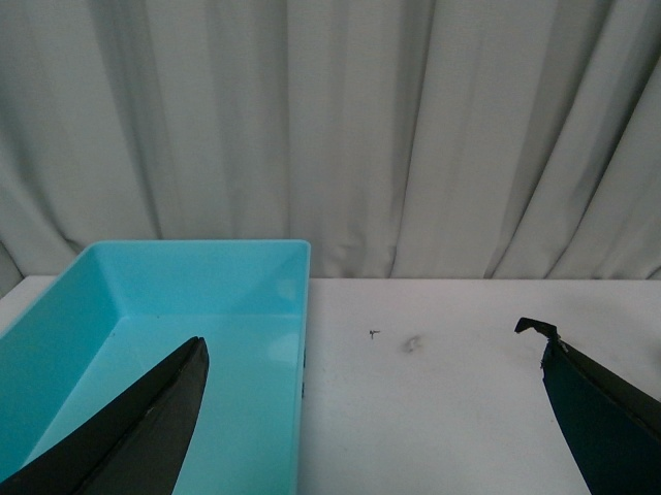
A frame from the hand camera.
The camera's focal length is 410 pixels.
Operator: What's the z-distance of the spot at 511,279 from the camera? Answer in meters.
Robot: 0.58 m
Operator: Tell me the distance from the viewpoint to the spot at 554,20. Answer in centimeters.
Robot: 37 cm
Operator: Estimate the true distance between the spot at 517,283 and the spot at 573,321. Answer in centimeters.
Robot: 9 cm
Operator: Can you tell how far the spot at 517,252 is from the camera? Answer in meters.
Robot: 0.54 m
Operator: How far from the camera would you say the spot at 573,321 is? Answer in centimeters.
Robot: 51 cm
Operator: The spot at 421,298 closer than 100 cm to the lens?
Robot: yes
